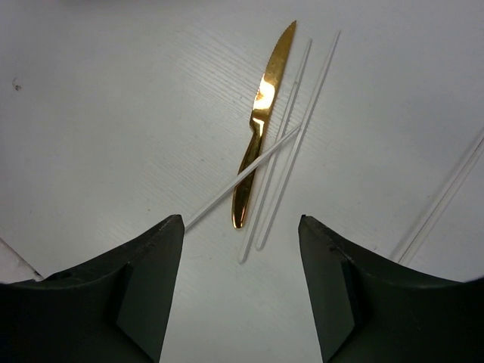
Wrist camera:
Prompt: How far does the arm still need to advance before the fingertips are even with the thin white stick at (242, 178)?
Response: 10.7 cm

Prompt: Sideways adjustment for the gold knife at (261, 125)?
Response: right: 2.0 cm

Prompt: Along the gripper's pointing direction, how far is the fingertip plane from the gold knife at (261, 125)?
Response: 15.1 cm

